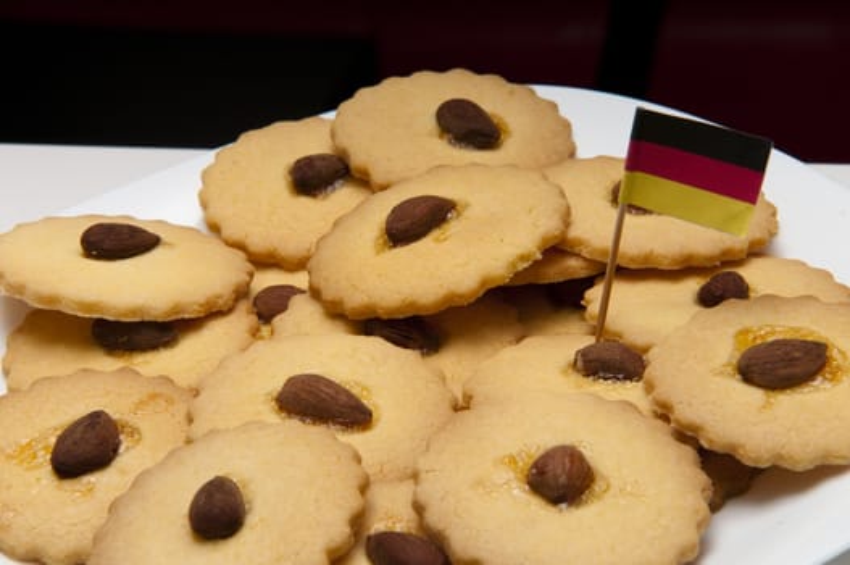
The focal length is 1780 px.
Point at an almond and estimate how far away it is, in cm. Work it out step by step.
Pixel: (321, 401)
Endpoints: (281, 389), (371, 417)
Apparent size = sqrt((371 - 281)^2 + (417 - 389)^2) = 94 px
Actual size ≈ 2.2 cm
Depth = focal length * actual size / apparent size = 1780 * 2.2 / 94 = 41.7 cm
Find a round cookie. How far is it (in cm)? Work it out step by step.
Pixel: (352, 373)
Endpoints: (204, 380), (452, 409)
Apparent size = sqrt((452 - 204)^2 + (409 - 380)^2) = 250 px
Actual size ≈ 6.0 cm
Depth = focal length * actual size / apparent size = 1780 * 6.0 / 250 = 42.7 cm
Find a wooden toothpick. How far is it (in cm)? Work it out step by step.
Pixel: (610, 270)
Endpoints: (597, 343), (623, 202)
Apparent size = sqrt((623 - 597)^2 + (343 - 202)^2) = 143 px
Actual size ≈ 3.5 cm
Depth = focal length * actual size / apparent size = 1780 * 3.5 / 143 = 43.6 cm
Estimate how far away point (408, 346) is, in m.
0.45
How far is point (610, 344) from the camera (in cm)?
42.9
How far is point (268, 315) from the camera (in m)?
0.47
